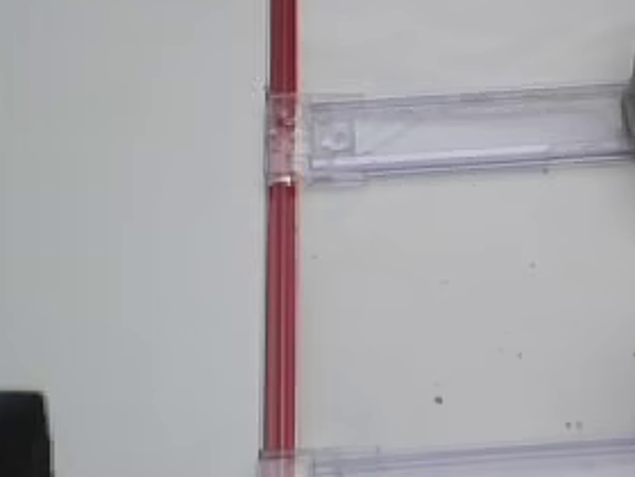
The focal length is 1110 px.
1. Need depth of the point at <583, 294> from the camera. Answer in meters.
Around 0.364 meters.
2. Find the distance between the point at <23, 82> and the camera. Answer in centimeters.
Around 43.6 centimeters.
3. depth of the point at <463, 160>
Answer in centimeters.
Around 39.7 centimeters.
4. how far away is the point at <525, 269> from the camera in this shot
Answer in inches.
Around 14.6 inches.
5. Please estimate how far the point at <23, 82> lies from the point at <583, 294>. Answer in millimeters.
Around 226 millimeters.
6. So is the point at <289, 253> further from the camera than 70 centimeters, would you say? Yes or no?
No.
